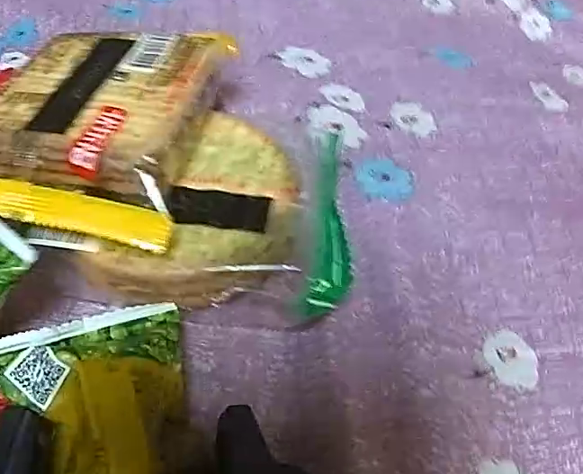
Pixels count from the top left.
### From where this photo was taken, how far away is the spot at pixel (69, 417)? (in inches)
4

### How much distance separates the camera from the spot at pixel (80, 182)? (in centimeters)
14

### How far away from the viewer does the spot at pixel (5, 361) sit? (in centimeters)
10

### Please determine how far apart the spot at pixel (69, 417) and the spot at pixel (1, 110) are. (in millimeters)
106

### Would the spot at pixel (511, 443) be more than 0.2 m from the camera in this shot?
No.

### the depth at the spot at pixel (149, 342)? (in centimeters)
11

